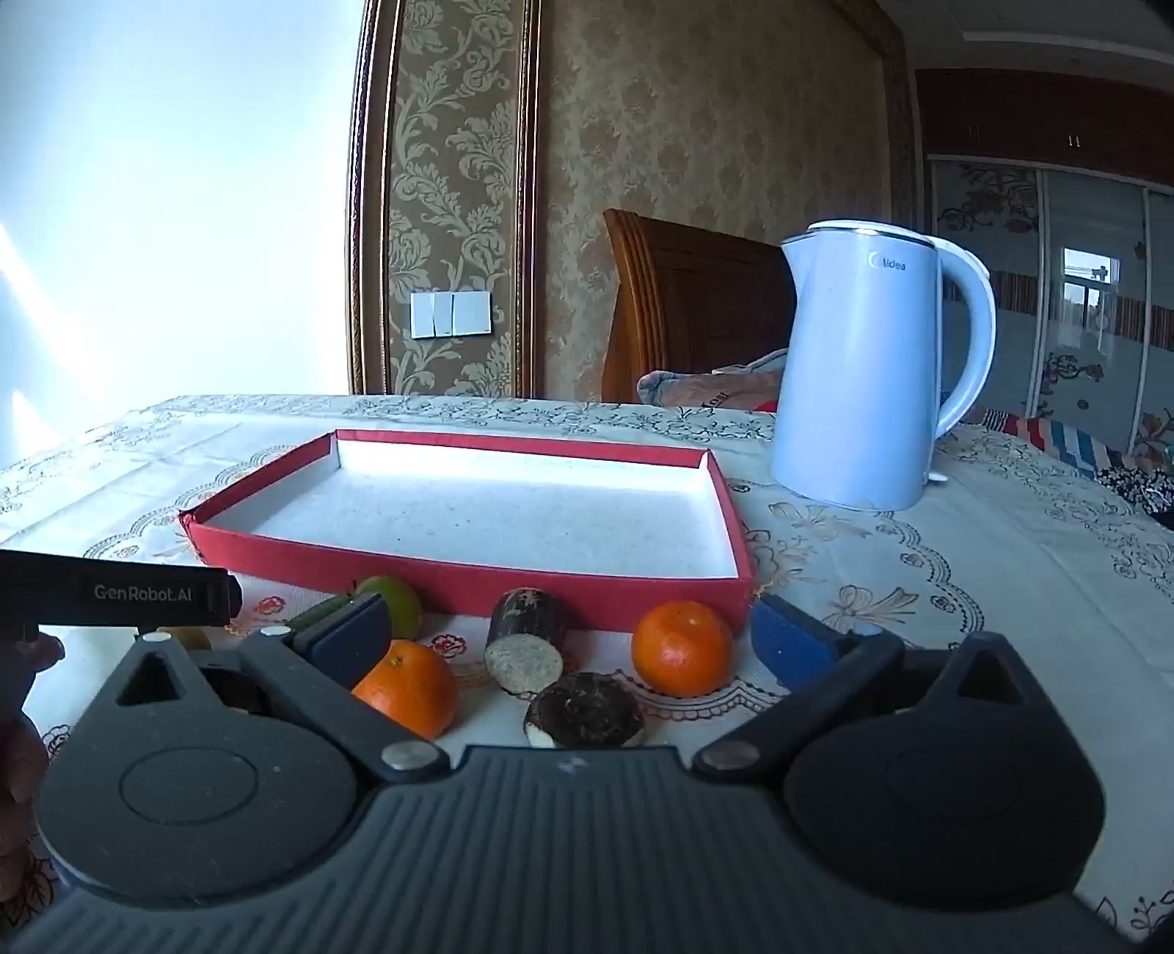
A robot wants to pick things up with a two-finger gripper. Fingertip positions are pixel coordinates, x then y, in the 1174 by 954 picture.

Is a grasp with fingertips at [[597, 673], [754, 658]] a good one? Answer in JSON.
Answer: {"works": true}

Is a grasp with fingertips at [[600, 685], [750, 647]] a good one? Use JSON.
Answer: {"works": true}

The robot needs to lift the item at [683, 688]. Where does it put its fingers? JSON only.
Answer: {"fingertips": [[604, 655], [753, 676]]}

